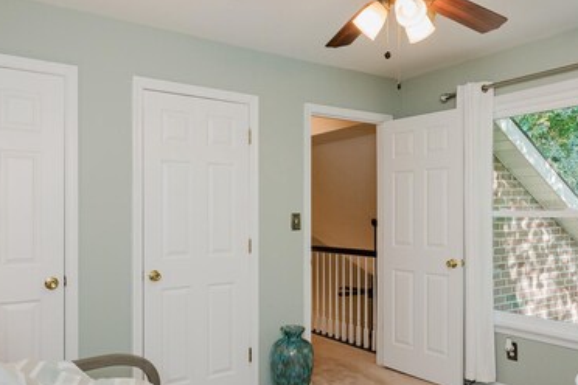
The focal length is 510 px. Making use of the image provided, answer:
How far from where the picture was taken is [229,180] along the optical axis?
3466 millimetres

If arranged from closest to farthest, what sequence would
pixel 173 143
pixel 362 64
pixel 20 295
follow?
pixel 20 295
pixel 173 143
pixel 362 64

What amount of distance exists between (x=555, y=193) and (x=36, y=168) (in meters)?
3.15

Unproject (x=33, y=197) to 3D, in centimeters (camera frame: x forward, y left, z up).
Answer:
(283, 136, -3)

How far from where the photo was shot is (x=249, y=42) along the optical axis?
3435mm

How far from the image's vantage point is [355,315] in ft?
16.2

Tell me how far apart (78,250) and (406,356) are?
2.52 metres

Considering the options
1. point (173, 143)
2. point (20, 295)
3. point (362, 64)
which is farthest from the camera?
point (362, 64)

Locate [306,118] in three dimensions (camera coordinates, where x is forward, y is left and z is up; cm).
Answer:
(379, -14, 55)

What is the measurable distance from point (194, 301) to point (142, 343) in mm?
403

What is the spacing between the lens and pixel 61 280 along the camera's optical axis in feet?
9.49

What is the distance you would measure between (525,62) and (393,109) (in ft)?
3.97

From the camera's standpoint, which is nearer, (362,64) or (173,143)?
(173,143)

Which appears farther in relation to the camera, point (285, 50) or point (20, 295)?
point (285, 50)

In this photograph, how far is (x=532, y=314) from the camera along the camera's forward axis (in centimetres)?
334

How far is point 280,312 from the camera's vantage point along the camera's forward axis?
365 centimetres

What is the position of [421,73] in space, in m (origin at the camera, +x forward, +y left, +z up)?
(4.13, -1.10, 0.98)

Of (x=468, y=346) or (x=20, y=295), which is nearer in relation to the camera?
(x=20, y=295)

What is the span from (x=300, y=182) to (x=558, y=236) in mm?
1817

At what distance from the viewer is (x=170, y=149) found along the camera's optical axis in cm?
326

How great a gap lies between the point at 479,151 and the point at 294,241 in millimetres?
1482

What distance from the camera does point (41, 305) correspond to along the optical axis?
111 inches

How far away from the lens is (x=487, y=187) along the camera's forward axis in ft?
11.5
